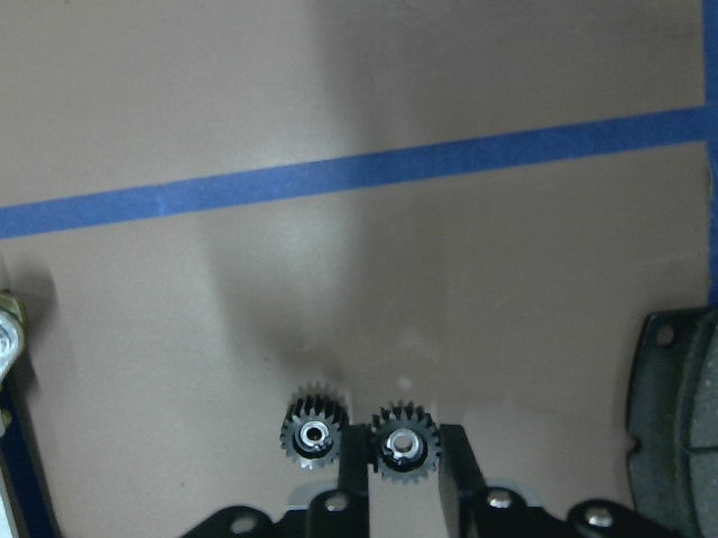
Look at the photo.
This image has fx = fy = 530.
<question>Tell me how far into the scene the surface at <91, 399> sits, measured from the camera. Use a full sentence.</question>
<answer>Along the camera's viewing axis, the surface at <91, 399> is 181 mm out.</answer>
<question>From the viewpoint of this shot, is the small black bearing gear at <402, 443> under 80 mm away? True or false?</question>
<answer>false</answer>
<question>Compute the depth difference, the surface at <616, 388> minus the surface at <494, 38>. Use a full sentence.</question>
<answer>The depth gap between the surface at <494, 38> and the farther surface at <616, 388> is 26 mm.</answer>
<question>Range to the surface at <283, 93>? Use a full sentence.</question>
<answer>Measured from the camera, the surface at <283, 93> is 155 mm away.</answer>
